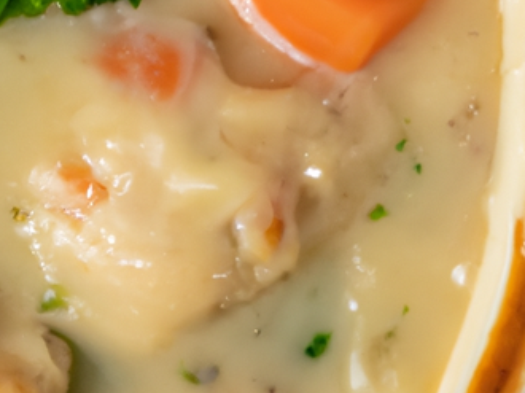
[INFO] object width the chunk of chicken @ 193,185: 0.045 m.
